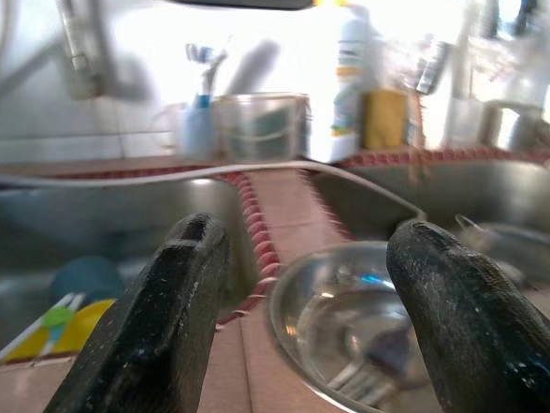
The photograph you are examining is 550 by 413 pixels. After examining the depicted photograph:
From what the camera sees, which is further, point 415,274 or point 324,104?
point 324,104

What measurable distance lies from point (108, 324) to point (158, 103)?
21.53 inches

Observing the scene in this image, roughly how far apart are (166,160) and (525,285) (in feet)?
1.74

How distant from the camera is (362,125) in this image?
611 millimetres

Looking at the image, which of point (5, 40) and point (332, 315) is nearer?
point (332, 315)

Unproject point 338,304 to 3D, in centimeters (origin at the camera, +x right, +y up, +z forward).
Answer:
(4.2, -6.6, 25.2)

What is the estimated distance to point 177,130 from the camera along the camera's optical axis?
0.53 metres

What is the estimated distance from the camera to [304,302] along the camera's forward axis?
0.816 feet

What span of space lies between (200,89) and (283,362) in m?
0.39

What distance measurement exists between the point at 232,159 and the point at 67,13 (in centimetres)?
26.8

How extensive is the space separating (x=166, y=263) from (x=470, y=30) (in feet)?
1.95

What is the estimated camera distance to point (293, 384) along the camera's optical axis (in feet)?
0.64

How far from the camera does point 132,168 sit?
0.54m

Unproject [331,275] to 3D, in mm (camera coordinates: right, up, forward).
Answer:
(39, -47, 258)

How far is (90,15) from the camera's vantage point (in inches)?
19.70

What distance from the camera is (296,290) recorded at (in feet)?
0.79

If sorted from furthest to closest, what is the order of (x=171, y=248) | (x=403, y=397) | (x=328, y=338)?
(x=328, y=338), (x=403, y=397), (x=171, y=248)

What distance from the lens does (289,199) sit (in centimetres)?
42.3

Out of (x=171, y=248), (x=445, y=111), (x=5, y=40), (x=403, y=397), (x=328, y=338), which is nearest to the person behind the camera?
(x=171, y=248)

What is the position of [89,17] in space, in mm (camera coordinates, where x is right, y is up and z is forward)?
(-245, 250, 501)

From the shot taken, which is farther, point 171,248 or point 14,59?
point 14,59

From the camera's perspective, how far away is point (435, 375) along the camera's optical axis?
0.08 meters

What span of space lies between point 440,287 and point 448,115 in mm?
584
